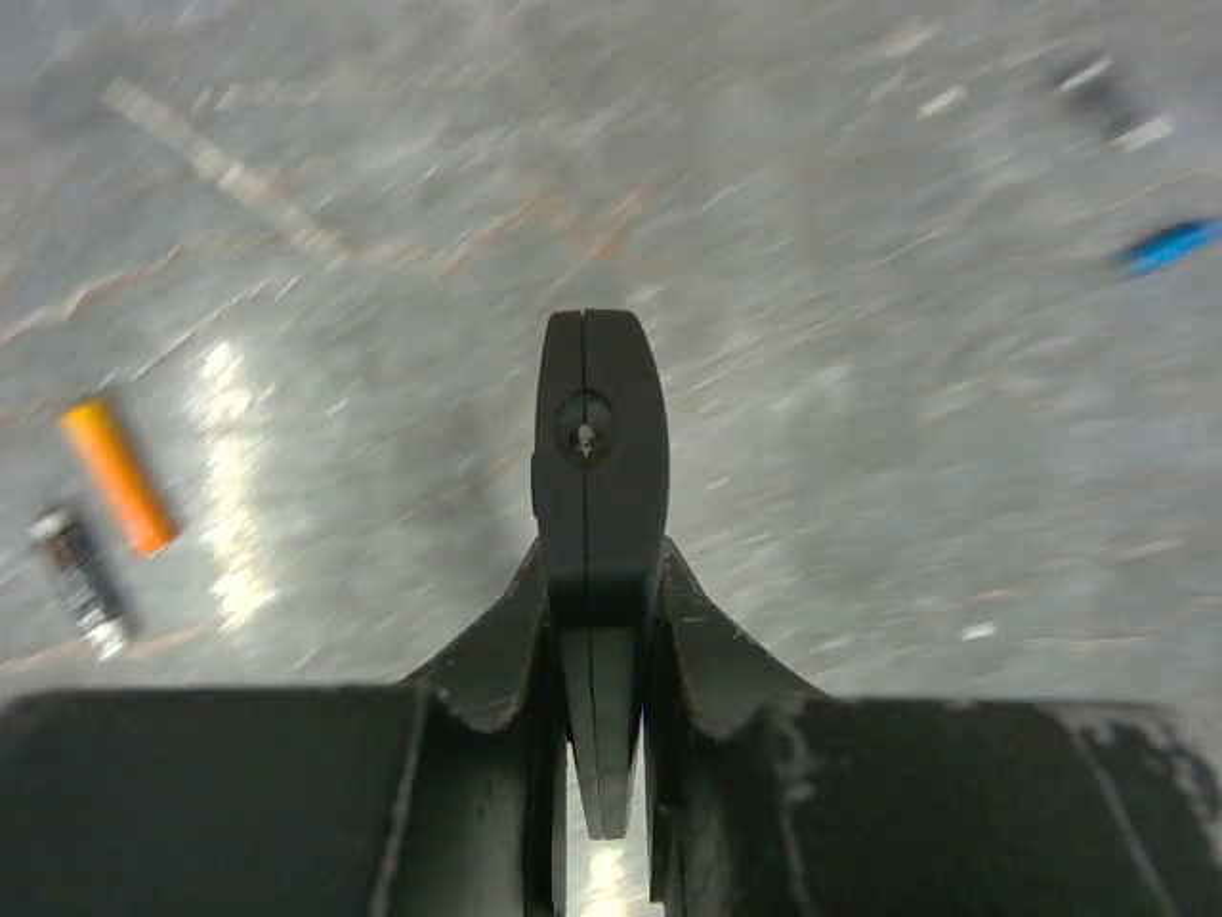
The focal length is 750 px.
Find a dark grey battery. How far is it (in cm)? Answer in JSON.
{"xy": [86, 593], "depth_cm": 20.4}
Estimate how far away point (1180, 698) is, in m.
0.346
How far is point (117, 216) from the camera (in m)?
0.198
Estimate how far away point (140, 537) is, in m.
0.206
